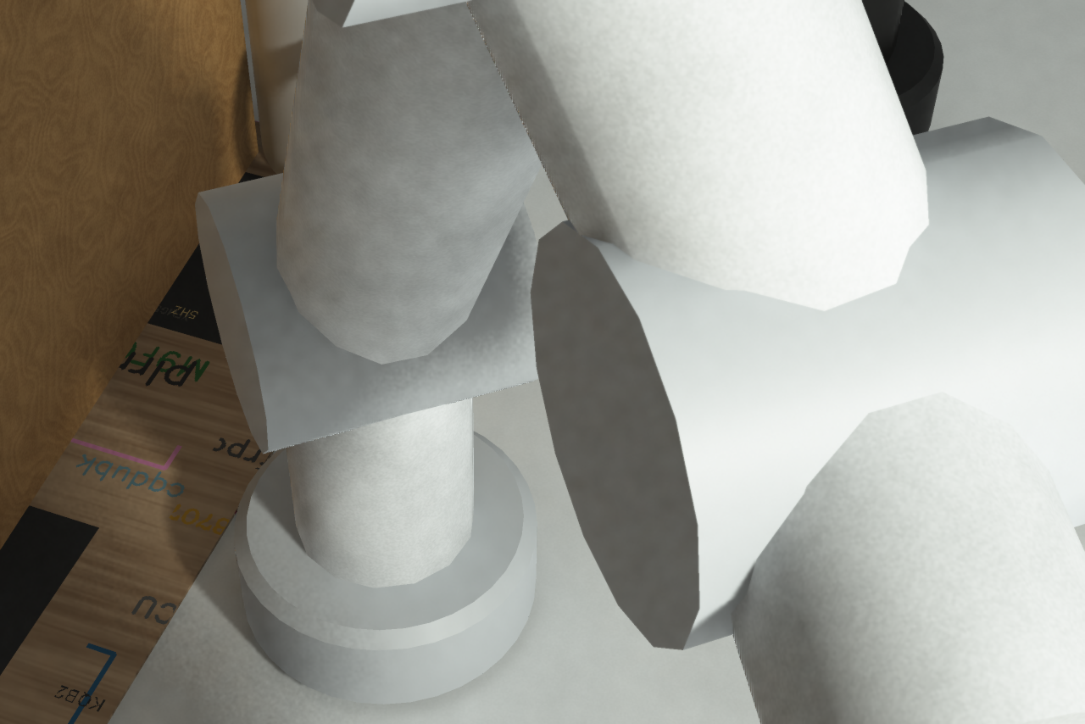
Please determine how far apart the spot at 611,400 and the spot at 976,681 are.
(A) 238 mm (B) 129 mm (C) 38 mm (D) 70 mm
(D) 70 mm
Could you check if the spot at 976,681 is closer to the camera than 410 mm?
(A) No (B) Yes
(B) Yes
Where along the depth axis is the spot at 892,64, counting from the camera?
(A) 332 mm (B) 158 mm (C) 697 mm
(C) 697 mm
